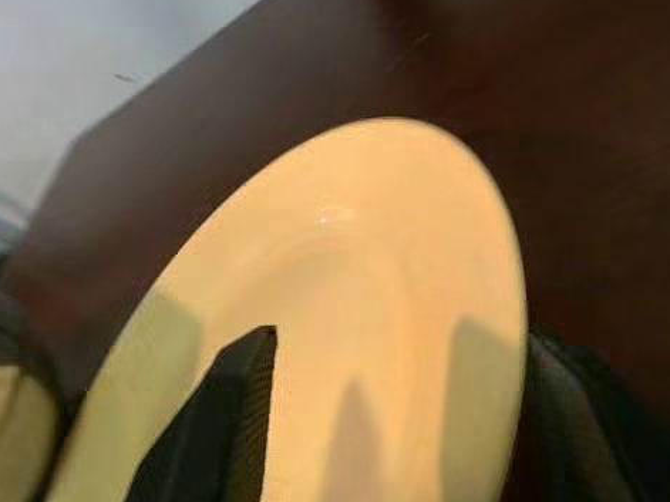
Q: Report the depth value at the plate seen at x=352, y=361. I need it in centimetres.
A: That's 17 cm.
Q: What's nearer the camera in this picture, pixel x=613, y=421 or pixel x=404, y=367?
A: The nearer one is pixel x=613, y=421.
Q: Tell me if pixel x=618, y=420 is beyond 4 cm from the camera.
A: Yes
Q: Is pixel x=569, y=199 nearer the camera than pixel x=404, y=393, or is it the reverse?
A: Pixel x=404, y=393 sits closer.
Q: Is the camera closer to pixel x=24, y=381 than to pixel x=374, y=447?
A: No
